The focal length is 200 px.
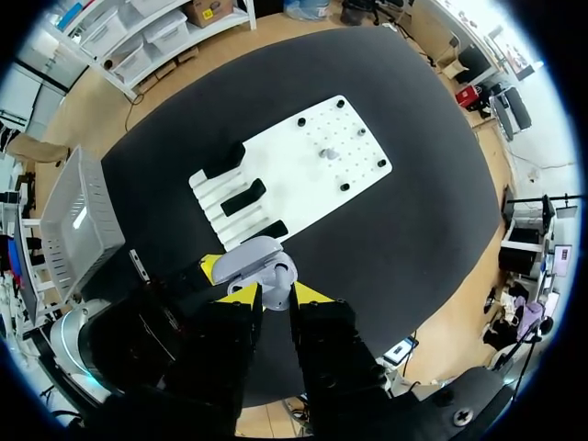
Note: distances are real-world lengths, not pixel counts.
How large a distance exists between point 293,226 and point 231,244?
0.094 m

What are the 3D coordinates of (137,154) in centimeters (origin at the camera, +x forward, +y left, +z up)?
(28.4, 28.0, 11.5)

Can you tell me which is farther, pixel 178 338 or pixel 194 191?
pixel 194 191

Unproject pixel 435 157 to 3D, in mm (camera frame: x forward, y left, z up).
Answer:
(288, -307, 114)

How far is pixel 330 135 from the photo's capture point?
0.923ft

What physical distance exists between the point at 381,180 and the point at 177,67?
5.436ft

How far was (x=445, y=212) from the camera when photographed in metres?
0.288

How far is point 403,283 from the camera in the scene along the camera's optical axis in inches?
11.29

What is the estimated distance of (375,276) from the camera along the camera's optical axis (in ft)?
0.939

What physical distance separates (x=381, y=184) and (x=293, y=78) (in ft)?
0.786

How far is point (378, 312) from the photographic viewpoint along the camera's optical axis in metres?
0.286

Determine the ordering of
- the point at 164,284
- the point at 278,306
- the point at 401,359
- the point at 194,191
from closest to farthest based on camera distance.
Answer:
the point at 278,306
the point at 164,284
the point at 194,191
the point at 401,359

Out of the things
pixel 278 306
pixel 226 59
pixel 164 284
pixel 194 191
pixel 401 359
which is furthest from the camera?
pixel 226 59

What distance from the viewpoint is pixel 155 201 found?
28.4 centimetres

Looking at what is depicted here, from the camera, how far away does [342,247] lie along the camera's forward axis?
0.936 ft

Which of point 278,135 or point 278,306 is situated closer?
point 278,306

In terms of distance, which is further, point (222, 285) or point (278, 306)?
point (222, 285)

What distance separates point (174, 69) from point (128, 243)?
152.3 cm

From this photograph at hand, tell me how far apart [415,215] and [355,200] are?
126mm

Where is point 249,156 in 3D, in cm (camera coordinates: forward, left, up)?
(27.9, 5.0, 8.6)

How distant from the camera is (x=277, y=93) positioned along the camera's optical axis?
0.285 meters

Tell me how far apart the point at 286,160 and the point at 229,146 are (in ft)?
0.306

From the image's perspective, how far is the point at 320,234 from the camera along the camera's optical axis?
285 mm
